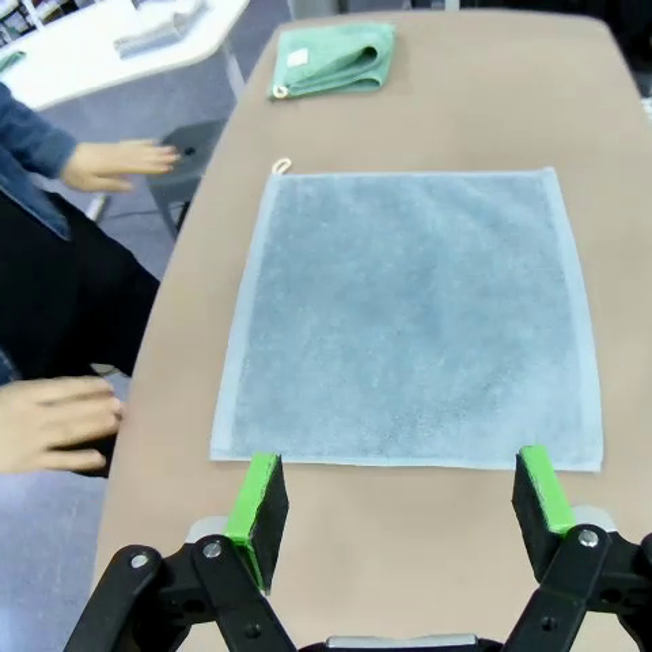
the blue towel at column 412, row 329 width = 35.0 centimetres
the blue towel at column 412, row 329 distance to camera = 45.8 centimetres
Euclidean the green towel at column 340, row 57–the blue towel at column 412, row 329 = 44.4 centimetres
